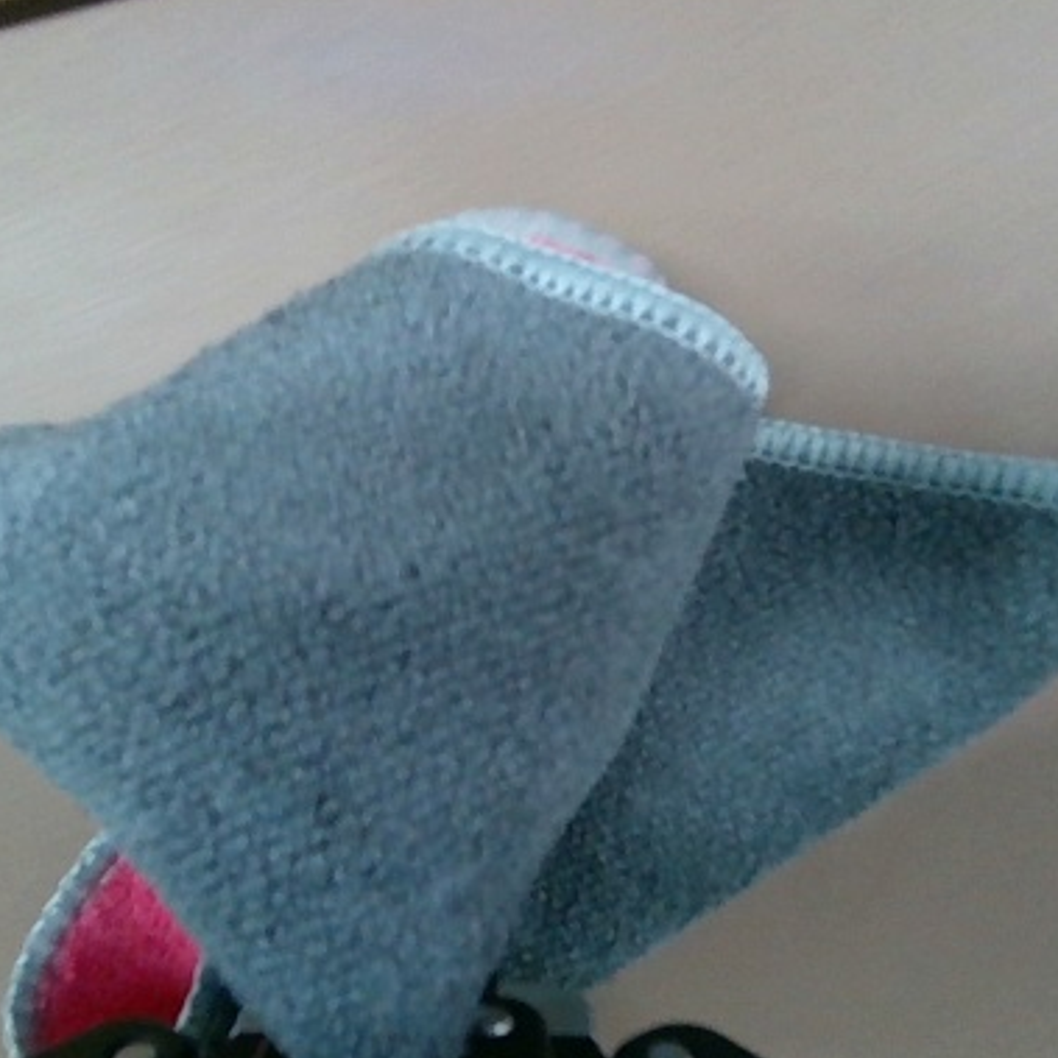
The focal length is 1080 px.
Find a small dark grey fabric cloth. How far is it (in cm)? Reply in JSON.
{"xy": [328, 607], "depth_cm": 11.7}
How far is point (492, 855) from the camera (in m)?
0.114
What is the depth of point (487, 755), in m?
0.116
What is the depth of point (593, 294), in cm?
13.8
